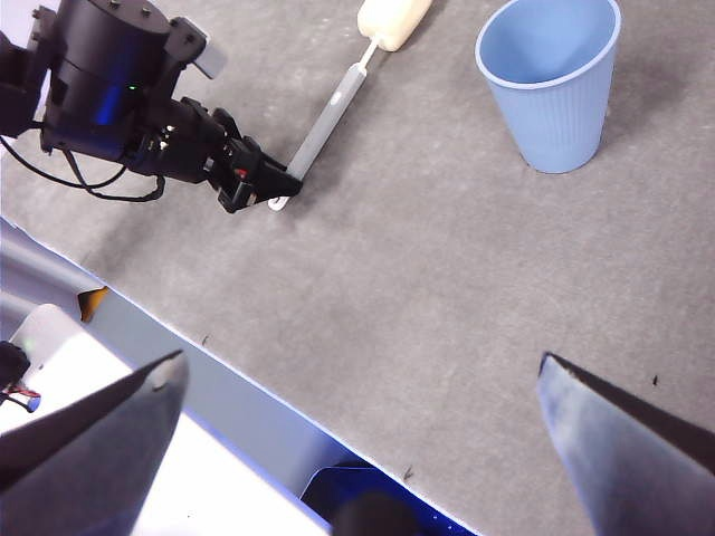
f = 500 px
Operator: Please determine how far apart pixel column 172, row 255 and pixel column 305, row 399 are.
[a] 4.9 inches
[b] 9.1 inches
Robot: b
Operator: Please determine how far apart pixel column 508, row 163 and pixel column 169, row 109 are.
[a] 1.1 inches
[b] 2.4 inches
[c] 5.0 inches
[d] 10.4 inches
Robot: d
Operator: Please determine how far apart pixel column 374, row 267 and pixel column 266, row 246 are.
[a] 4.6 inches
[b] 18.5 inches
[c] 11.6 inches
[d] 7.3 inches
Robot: a
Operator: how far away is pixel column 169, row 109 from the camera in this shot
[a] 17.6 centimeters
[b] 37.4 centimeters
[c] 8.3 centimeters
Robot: b
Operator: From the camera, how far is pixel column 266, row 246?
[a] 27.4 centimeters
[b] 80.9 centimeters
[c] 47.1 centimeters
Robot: c
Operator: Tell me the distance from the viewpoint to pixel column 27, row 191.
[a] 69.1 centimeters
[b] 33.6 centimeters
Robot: a
